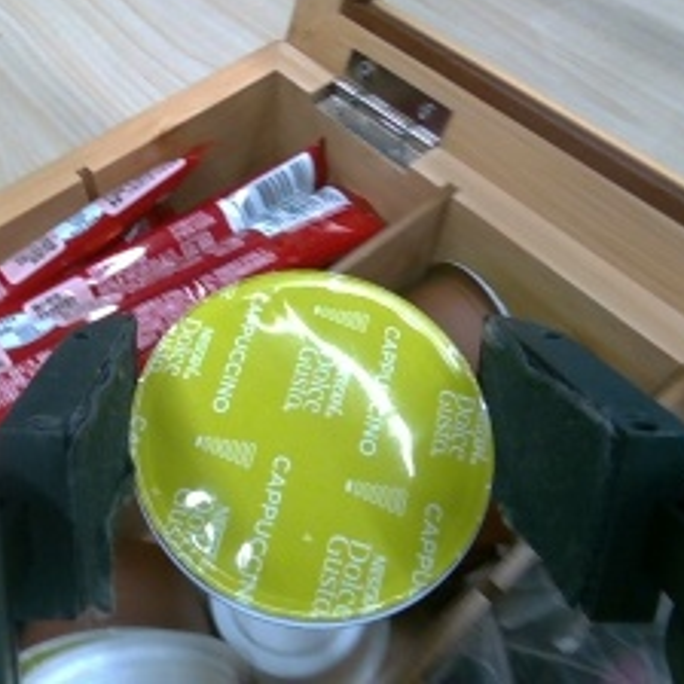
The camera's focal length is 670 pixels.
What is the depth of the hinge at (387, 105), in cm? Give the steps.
Real size ≈ 1.9 cm
Opposite edges: (366, 138), (403, 82)
Size in the image = sqrt((403 - 366)^2 + (138 - 82)^2) = 67 px
Depth = focal length * real size / size in the image = 670 * 1.9 / 67 = 19.0 cm
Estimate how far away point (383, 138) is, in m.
0.187
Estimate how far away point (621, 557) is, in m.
0.071
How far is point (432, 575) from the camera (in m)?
0.079
